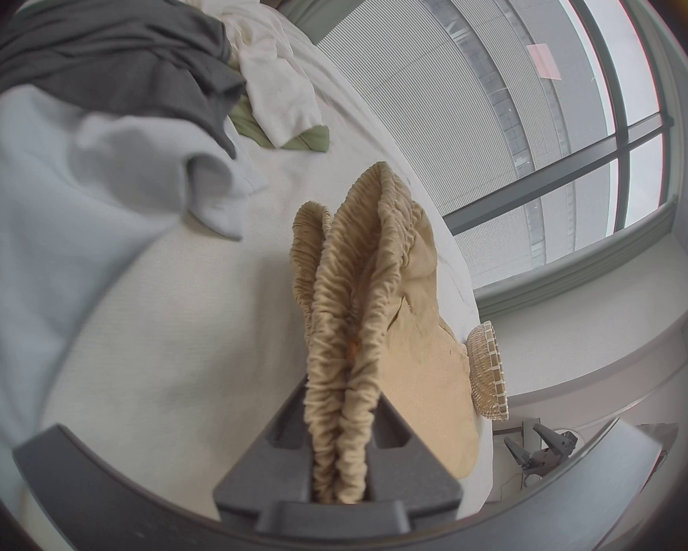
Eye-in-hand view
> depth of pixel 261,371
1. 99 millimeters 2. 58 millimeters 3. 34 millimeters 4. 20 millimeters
1
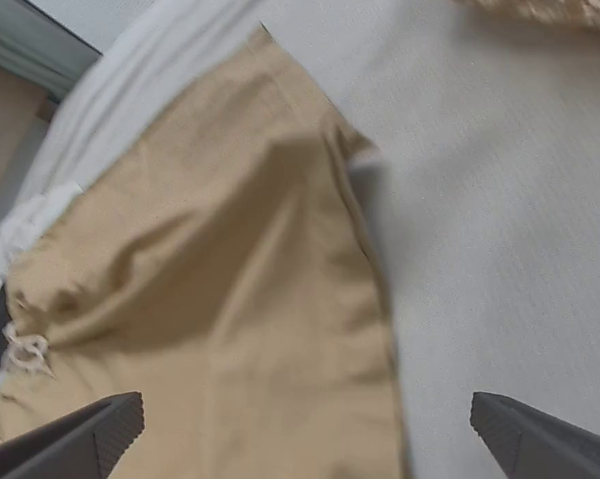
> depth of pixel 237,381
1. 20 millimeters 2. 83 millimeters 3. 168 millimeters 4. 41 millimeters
3
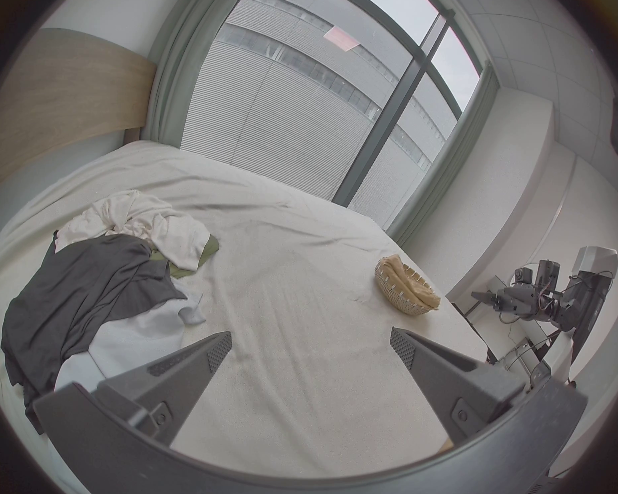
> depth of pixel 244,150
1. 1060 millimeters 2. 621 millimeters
1
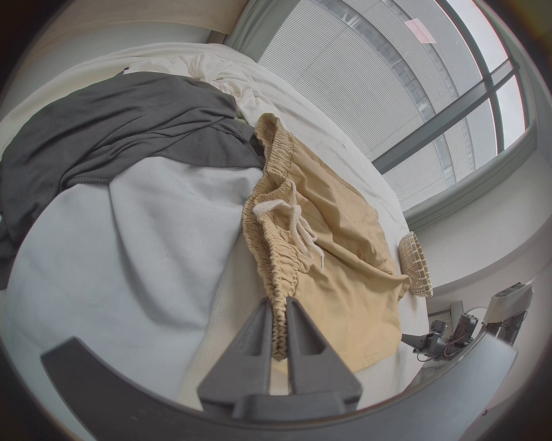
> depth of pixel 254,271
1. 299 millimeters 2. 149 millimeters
2
